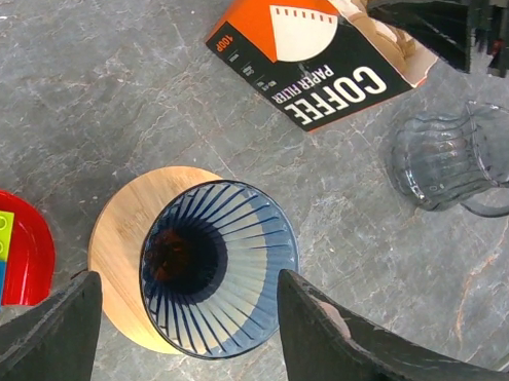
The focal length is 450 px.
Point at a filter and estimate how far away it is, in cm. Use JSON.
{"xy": [220, 245], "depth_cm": 29.1}
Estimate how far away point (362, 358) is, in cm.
7.6
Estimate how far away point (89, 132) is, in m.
0.360
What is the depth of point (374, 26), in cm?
33.3
